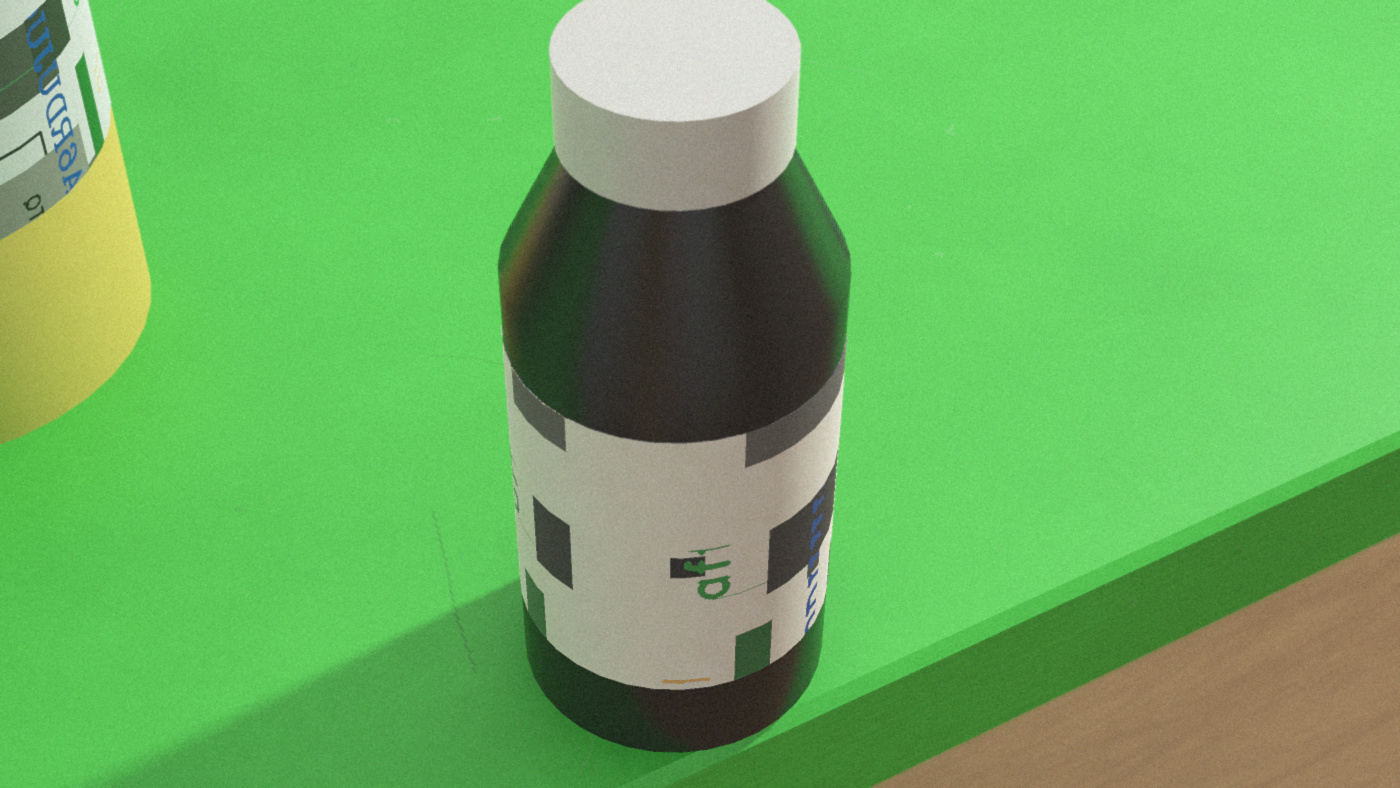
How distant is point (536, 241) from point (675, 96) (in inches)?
1.17

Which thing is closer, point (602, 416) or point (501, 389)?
point (602, 416)

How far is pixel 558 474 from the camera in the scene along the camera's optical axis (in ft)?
0.895

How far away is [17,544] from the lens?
1.095 ft

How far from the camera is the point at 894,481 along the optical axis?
346 mm

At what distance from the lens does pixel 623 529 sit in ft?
0.896

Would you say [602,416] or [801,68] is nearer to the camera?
[602,416]

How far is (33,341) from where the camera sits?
0.342 meters

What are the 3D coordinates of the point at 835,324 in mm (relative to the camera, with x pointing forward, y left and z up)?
(264, -17, 9)

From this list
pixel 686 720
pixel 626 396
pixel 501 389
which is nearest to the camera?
pixel 626 396

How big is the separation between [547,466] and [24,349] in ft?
0.379

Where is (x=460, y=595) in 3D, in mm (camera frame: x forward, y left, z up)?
(327, 38, -32)

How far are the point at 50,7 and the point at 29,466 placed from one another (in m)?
0.078

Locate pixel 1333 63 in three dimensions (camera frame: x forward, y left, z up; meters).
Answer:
(0.436, -0.133, 0.070)

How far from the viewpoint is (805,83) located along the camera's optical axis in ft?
1.407

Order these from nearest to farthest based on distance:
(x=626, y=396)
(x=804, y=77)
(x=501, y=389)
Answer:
(x=626, y=396) → (x=501, y=389) → (x=804, y=77)

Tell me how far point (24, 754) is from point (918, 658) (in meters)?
0.134

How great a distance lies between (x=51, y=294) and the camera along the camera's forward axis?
1.118 ft

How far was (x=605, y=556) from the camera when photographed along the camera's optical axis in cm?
27.8

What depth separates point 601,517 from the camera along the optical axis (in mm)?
273

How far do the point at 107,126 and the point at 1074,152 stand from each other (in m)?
0.186

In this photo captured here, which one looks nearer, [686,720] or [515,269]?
[515,269]
